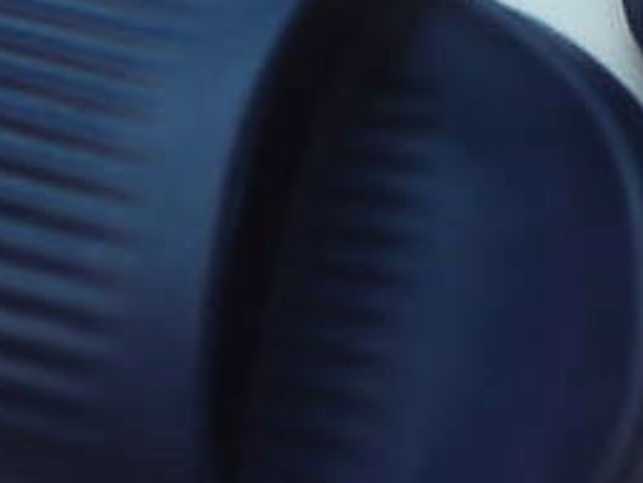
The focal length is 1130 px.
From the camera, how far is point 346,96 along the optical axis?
0.165 meters

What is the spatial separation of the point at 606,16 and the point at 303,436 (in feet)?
0.296

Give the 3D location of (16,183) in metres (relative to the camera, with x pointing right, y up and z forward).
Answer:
(-0.040, 0.007, 0.147)

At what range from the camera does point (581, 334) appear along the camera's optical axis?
14.8 centimetres

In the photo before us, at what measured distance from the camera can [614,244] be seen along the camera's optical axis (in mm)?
148

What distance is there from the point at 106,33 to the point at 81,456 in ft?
0.186

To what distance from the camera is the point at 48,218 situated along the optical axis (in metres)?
0.145

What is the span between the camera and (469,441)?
150mm

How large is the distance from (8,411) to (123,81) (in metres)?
0.045

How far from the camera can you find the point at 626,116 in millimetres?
161

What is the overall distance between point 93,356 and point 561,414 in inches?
2.27

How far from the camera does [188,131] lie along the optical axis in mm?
146

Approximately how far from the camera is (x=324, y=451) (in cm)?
15.4

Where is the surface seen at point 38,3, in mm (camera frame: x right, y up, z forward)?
(-40, 34, 157)

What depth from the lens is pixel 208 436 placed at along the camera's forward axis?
0.140 meters

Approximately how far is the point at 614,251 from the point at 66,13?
80 mm

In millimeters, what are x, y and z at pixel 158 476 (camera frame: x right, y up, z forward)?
(-20, -28, 141)
